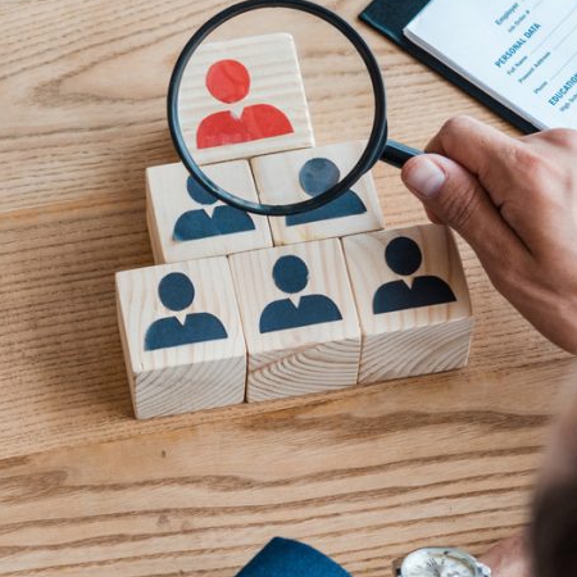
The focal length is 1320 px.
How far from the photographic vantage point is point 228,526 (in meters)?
0.88

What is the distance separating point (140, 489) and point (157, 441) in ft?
0.11

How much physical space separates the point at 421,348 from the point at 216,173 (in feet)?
0.61

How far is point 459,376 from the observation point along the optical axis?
0.93m

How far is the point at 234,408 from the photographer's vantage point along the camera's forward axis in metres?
0.92

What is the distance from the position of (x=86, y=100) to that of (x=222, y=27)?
0.13 m

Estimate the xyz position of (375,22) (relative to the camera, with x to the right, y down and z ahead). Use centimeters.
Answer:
(7, -20, 101)

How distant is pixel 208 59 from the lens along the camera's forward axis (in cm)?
93

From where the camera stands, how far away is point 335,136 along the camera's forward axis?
0.95m

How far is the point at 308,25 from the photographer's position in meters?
0.95

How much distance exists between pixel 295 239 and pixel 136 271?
0.11 meters

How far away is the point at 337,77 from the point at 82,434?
1.03ft

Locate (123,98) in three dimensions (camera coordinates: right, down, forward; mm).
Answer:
(-123, -142, 989)

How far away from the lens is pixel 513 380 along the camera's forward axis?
0.93m

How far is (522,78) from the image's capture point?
1.00 metres

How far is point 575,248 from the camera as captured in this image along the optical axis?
900 mm

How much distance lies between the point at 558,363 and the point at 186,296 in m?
0.27

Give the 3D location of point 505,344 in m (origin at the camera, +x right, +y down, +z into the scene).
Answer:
(0.16, 0.04, 0.94)
